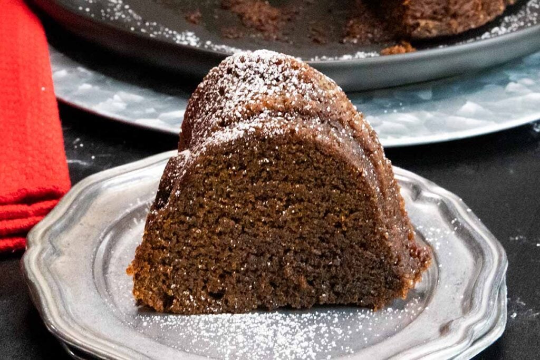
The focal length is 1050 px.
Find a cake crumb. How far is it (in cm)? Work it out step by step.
Position in the image: (398, 48)
Edges: (381, 51), (413, 47)
Apparent size = sqrt((413 - 381)^2 + (51 - 47)^2) = 32 px
Real size: about 1.5 cm
Depth = focal length * real size / apparent size = 1050 * 1.5 / 32 = 49.2 cm
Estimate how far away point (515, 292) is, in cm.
35.2
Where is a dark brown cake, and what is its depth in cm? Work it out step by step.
Position in the image: (275, 200)
Edges: (154, 202), (403, 202)
Apparent size = 403 - 154 = 249 px
Real size: about 7.9 cm
Depth = focal length * real size / apparent size = 1050 * 7.9 / 249 = 33.3 cm
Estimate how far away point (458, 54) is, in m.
0.444
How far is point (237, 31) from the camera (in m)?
0.513
